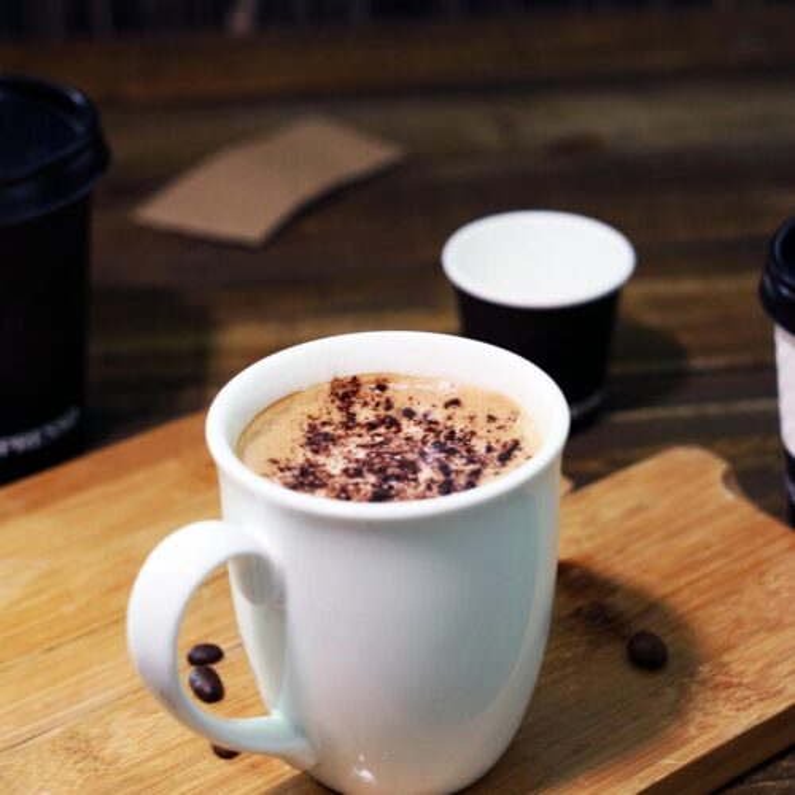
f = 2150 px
How wide does the black takeaway cup at pixel 544,293 measure? Use centimetres. No need to be exact. Just the number.
6
Calculate the distance from the black takeaway cup at pixel 544,293 to the hot chocolate drink at pixel 388,438. Use centimetres. No need to be exact. Just the number.
26
Before the grasp: does the mug handle at pixel 166,622 fit within a 5.7 cm grip aperture?
yes
Next: overall length of the mug rim at pixel 383,509. Use centimetres. No need to be exact. Just the number.
8
